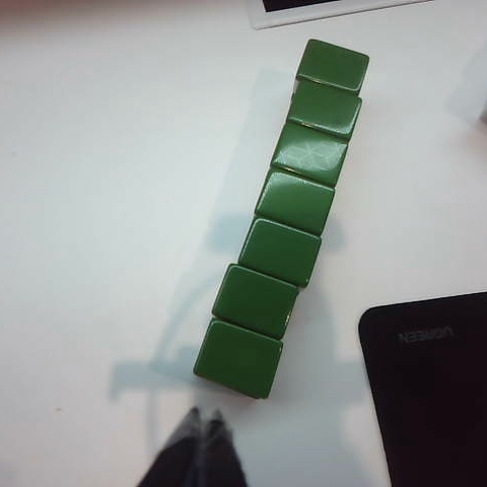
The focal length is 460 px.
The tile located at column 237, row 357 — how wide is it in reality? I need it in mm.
44 mm
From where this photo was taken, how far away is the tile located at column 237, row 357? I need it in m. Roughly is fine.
0.26 m
